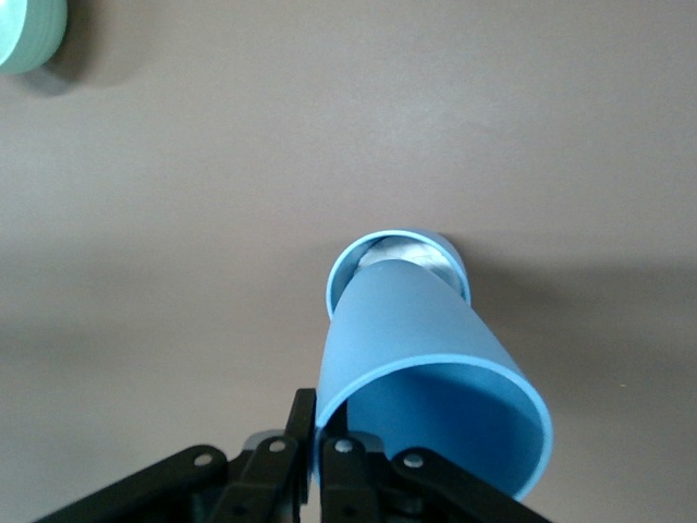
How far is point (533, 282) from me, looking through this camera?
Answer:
30.4 cm
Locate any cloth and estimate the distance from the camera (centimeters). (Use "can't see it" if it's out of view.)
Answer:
can't see it
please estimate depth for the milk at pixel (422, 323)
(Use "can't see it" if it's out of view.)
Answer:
can't see it
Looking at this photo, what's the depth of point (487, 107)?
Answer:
29.3 cm
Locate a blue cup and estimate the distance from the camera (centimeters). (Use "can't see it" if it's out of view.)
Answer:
(425, 349), 12.7 cm
